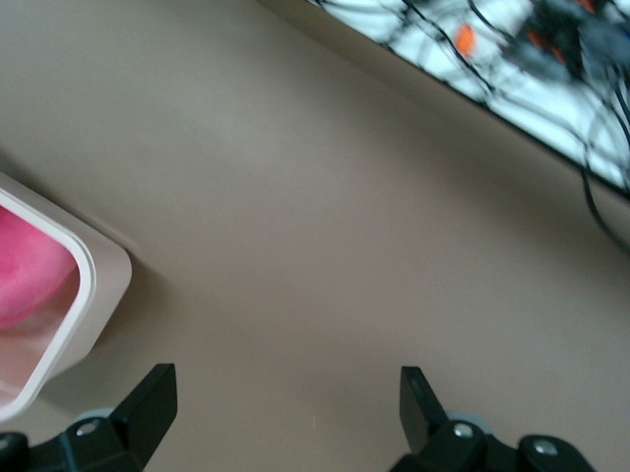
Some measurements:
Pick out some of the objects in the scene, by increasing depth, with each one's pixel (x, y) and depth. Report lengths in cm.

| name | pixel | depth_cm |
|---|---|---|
| white plastic container | [62, 332] | 40.4 |
| pink object | [33, 266] | 49.1 |

